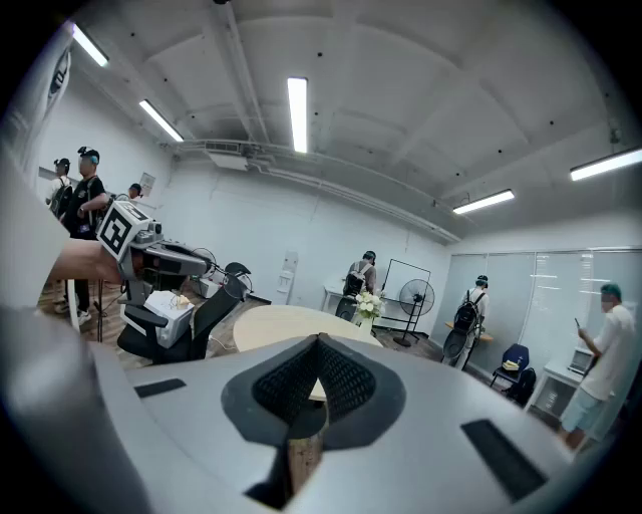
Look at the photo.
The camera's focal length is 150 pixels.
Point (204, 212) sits 118.8 in from the camera.
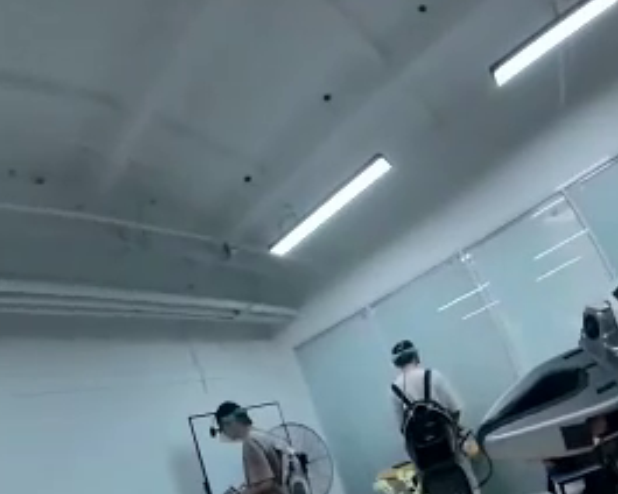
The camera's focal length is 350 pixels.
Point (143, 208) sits 129.2 in from the camera.
